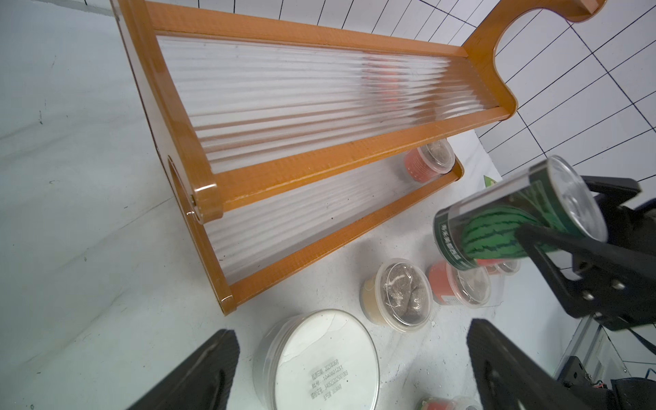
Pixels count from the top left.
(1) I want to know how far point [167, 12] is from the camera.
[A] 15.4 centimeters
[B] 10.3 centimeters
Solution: A
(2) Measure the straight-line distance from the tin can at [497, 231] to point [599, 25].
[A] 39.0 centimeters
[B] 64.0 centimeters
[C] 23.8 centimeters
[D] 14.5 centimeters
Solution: B
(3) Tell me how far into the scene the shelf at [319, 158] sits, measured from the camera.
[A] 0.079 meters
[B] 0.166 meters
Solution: B
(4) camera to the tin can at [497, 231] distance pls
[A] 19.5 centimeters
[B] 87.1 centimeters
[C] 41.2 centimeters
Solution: A
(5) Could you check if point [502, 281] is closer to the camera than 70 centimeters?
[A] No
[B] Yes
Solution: B
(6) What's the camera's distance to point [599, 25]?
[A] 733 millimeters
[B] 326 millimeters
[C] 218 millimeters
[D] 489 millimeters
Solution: D
